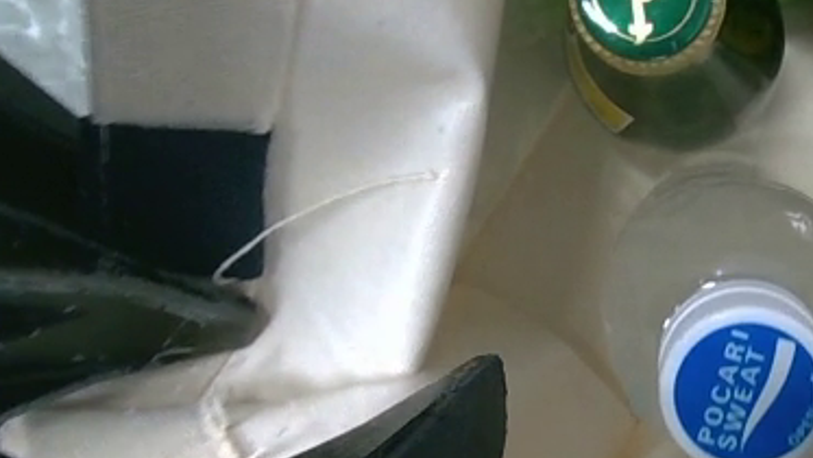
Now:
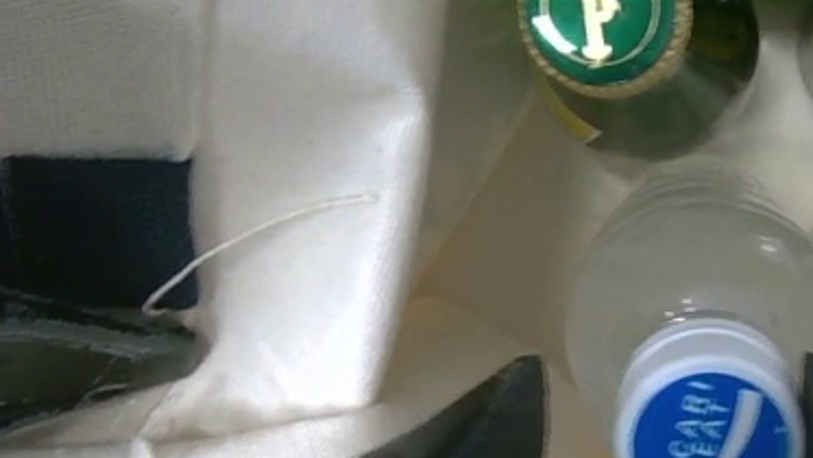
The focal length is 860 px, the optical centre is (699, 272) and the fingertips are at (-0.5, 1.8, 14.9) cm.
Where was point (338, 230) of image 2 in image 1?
[397, 206]
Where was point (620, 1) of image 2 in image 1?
out of view
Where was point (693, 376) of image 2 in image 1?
[731, 326]
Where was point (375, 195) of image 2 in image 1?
[434, 173]
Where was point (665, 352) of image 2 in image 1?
[703, 308]
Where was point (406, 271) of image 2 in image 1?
[455, 247]
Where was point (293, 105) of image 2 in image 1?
[366, 85]
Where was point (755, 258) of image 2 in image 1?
[785, 232]
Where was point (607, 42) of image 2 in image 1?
[648, 20]
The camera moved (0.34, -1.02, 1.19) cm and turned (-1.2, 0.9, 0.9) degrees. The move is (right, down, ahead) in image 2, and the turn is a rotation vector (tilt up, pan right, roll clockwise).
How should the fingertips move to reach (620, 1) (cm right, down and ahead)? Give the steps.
In image 1: out of view, so can't triangulate
Estimated depth ≈ 13.8 cm
Right of the camera = (x − centre x) × depth ÷ focal length = (620 − 699) × 13.8 ÷ 860 = -1.3 cm
Down from the camera = (y − centre y) × depth ÷ focal length = (1 − 272) × 13.8 ÷ 860 = -4.3 cm
Offset = (right, down, depth) − fingertips = (-1.3, -4.3, 13.8) − (-0.5, 1.8, 14.9) = (-0.8, -6.1, -1.1) cm
Between the fingers? no
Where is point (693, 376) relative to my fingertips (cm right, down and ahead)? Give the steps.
In image 1: (731, 326)
Lens distortion: small
With the camera's turn undone = (731, 326) rotated by (1.2, -0.9, -0.9) degrees = (718, 308)
Parallax in y = 308 − 376 = -68 px
Pixels from centre = 308 − 272 = 36 px
Depth = (focal length × move down − pixels from centre × move ahead) ÷ parallax = (860 × (-1.02) − 36 × 1.19) ÷ (-68) = (-877.2 − 42.84) ÷ (-68) = -920.04 ÷ (-68) = 13.5 cm
Right of the camera = (x − centre x) × depth ÷ focal length = (693 − 699) × 13.5 ÷ 860 = -0.1 cm
Down from the camera = (y − centre y) × depth ÷ focal length = (376 − 272) × 13.5 ÷ 860 = 1.6 cm
Offset = (right, down, depth) − fingertips = (-0.1, 1.6, 13.5) − (-0.5, 1.8, 14.9) = (0.4, -0.2, -1.4) cm
Between the fingers? maybe
